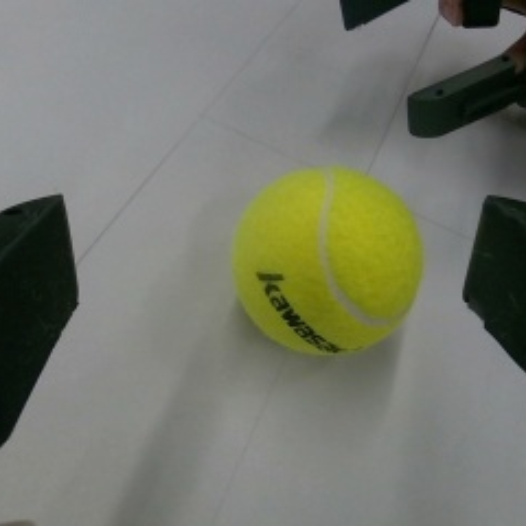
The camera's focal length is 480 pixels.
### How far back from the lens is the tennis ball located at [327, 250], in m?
The depth of the tennis ball located at [327, 250] is 0.141 metres.

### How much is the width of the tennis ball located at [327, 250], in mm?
The physical width of the tennis ball located at [327, 250] comes out to 63 millimetres.

